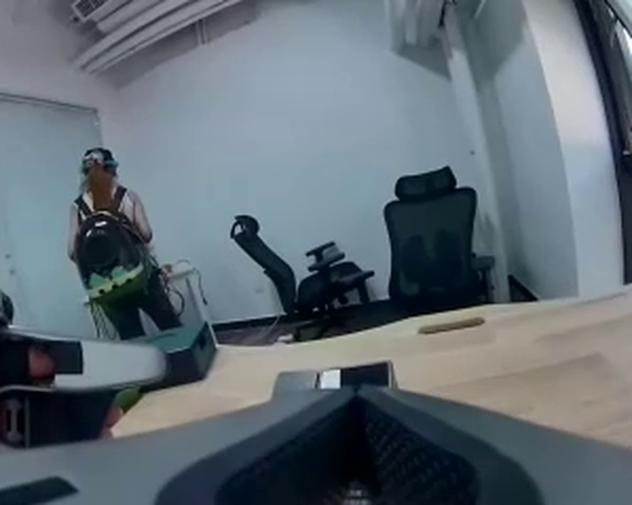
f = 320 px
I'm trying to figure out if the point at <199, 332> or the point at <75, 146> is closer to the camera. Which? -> the point at <199, 332>
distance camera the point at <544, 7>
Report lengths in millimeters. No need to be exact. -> about 885 mm
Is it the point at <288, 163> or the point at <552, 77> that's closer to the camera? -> the point at <552, 77>
